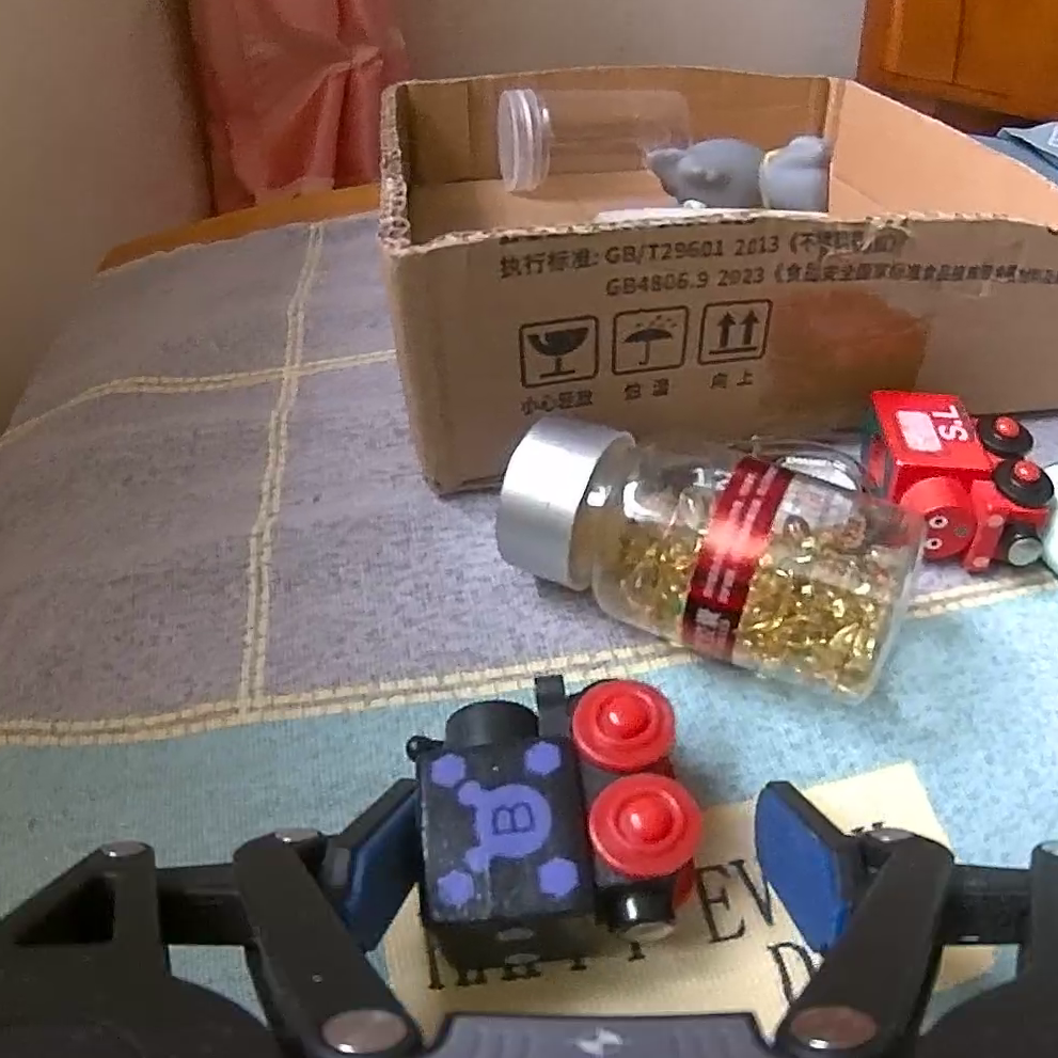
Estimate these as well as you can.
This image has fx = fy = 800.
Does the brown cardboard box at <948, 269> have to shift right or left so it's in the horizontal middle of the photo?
left
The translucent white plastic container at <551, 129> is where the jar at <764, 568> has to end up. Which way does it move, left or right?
left
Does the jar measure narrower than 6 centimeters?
Yes
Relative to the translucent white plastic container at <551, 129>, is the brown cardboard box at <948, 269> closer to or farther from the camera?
closer
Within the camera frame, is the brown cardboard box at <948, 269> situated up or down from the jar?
up
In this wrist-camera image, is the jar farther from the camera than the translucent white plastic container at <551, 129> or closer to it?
closer
